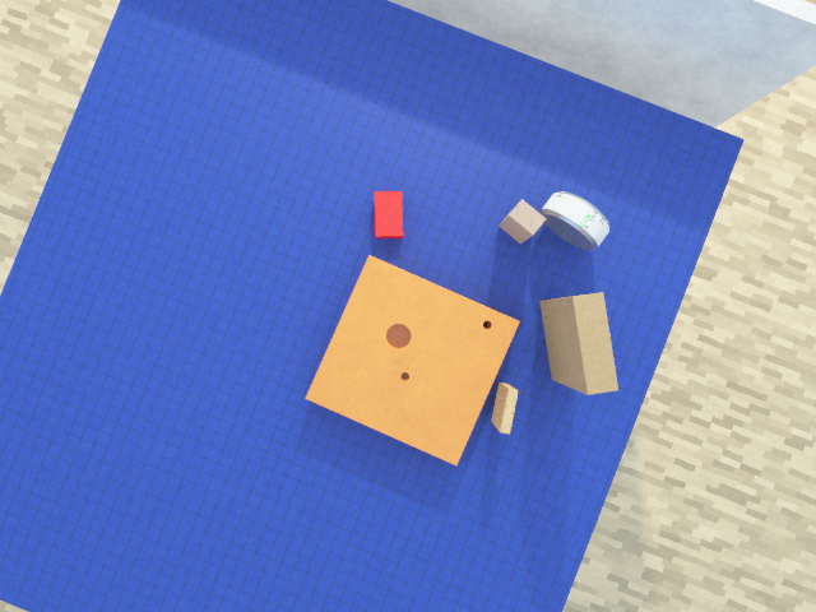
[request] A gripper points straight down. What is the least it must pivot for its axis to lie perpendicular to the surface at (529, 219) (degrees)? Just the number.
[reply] 1
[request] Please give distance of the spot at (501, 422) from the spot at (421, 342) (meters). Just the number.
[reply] 0.14
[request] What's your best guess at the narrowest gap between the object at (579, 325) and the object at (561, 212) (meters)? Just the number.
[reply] 0.06
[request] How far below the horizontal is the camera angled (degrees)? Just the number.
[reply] 89
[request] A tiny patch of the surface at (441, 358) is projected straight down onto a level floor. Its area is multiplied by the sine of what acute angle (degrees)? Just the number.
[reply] 90
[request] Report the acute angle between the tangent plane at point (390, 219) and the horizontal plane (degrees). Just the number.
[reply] 0
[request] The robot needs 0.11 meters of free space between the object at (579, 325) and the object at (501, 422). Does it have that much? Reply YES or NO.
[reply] NO
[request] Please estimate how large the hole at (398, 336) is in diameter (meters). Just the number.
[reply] 0.03
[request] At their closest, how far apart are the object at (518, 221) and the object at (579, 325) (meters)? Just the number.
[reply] 0.08
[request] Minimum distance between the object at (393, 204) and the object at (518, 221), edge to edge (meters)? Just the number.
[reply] 0.13
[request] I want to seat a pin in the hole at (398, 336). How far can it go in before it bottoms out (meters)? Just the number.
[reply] 0.02
